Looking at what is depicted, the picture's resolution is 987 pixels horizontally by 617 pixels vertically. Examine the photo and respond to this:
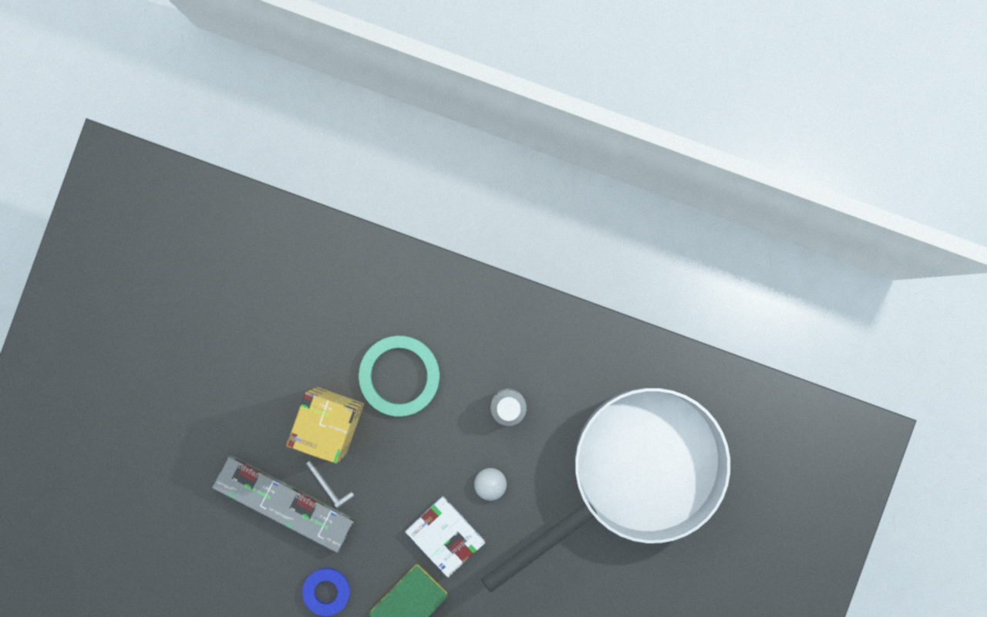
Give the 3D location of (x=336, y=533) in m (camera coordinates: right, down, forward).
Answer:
(-0.208, 0.297, 3.416)

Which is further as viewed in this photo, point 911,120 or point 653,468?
point 911,120

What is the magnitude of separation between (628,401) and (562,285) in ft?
2.497

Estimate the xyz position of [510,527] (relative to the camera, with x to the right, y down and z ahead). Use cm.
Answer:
(2.3, 29.3, 345.5)

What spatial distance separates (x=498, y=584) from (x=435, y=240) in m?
0.998

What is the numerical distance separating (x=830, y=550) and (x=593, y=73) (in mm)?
1060

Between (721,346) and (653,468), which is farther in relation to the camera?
(721,346)

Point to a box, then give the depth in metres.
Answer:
[283,504], 3.416 metres

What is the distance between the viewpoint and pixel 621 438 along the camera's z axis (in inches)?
135.89

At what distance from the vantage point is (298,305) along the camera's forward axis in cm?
345.6

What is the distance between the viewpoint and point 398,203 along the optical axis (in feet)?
13.755

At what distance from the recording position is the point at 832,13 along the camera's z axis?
4193 mm

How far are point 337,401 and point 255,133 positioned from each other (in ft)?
3.334

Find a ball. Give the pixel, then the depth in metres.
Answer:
(490, 483), 3.413 metres

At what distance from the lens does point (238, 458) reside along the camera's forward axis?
3455mm

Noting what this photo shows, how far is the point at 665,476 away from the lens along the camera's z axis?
11.324 ft

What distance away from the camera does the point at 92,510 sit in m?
3.455

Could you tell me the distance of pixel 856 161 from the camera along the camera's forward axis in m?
4.193
